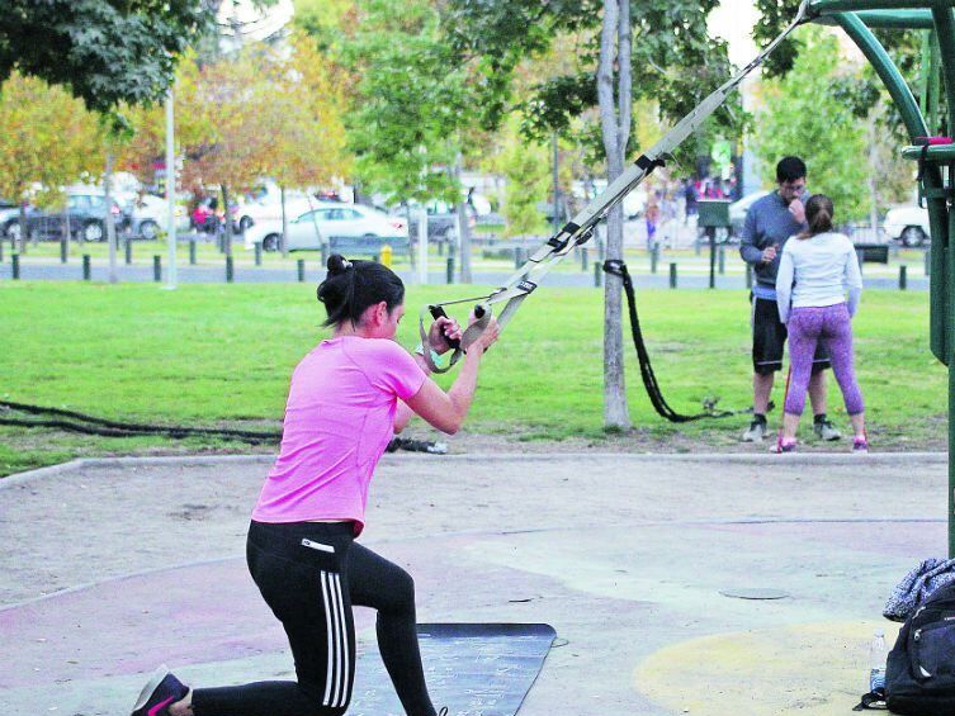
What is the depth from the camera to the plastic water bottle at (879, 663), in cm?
561.3
